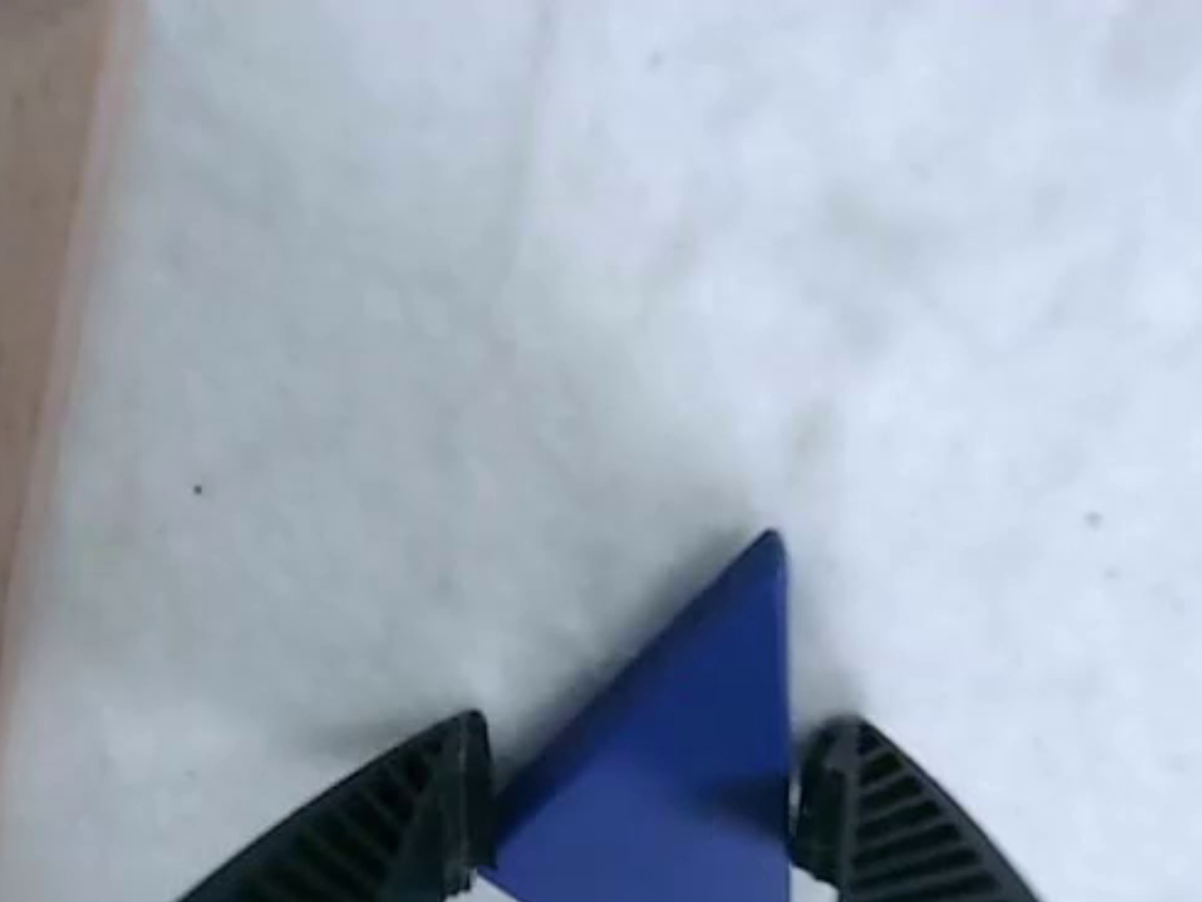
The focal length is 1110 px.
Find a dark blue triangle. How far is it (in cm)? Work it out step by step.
Location: (677, 849)
Edge pixels: (500, 800), (787, 800)
Span in pixels = 787 − 500 = 287 px
True span ≈ 3.0 cm
Distance from the camera = focal length × true span / span in pixels = 1110 × 3.0 / 287 = 11.6 cm
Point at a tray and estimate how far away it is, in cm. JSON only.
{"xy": [3, 615], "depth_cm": 10.2}
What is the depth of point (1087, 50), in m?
0.09
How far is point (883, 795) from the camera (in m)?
0.10
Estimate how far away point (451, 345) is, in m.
0.10
